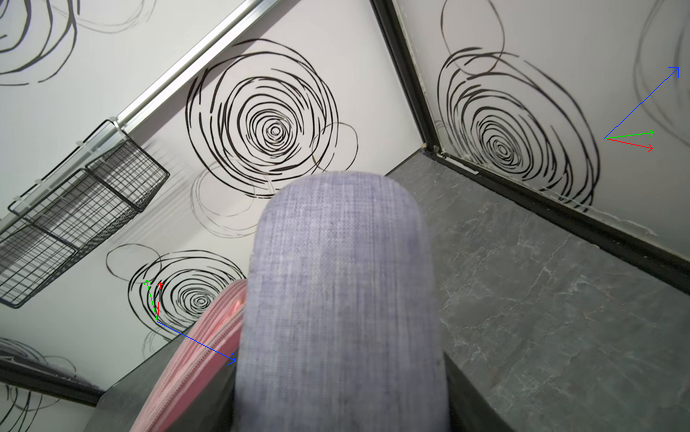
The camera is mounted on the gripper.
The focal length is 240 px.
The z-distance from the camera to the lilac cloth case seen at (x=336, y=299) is 6.6 centimeters.
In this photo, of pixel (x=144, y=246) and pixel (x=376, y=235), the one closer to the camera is pixel (x=376, y=235).
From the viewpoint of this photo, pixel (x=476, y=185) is 43.8 centimeters away.
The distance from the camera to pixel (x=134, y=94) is 45.1 centimeters.
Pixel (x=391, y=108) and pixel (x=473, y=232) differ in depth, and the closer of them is pixel (x=473, y=232).
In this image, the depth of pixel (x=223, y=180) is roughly 57.4 centimeters.
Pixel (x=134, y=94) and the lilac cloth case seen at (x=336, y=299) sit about 58.8 centimeters from each other.
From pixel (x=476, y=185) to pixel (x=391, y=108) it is 27.1 centimeters.
